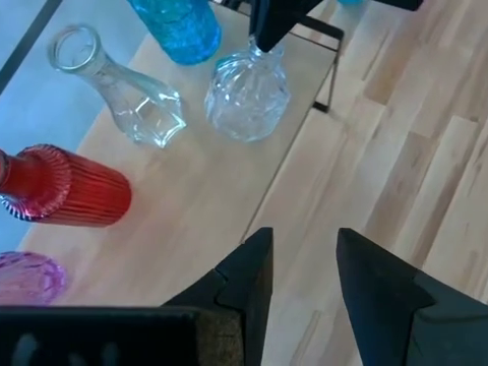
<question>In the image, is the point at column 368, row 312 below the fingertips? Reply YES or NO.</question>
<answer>YES.</answer>
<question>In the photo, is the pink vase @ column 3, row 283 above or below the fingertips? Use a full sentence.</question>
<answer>The pink vase @ column 3, row 283 appears below the fingertips in the photo.</answer>
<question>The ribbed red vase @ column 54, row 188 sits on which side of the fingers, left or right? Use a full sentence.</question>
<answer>The side of the gripper that the ribbed red vase @ column 54, row 188 is on is the left.</answer>
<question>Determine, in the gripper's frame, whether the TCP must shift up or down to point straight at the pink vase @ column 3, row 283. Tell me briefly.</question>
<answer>You'd move down.</answer>
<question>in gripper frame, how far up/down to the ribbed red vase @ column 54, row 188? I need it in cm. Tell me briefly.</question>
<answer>It's 2.6 centimetres down.</answer>
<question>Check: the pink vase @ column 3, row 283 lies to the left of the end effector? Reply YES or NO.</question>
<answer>YES</answer>
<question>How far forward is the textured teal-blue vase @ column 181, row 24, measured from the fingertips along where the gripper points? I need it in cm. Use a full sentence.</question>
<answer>Only counting the approach direction, the textured teal-blue vase @ column 181, row 24 is forward of the fingertip plane by 22.1 centimetres.</answer>
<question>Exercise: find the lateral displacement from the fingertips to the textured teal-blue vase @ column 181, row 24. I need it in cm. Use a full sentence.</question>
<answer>The lateral move that lines the hand up with the textured teal-blue vase @ column 181, row 24 is 9.7 centimetres left.</answer>
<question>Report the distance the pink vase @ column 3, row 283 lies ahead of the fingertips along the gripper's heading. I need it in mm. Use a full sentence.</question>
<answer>Only counting the approach direction, the pink vase @ column 3, row 283 is forward of the fingertip plane by 113 millimetres.</answer>
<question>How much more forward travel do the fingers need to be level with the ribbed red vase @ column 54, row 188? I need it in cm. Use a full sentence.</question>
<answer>The approach depth from the fingertips to the ribbed red vase @ column 54, row 188 is about 12.2 centimetres.</answer>
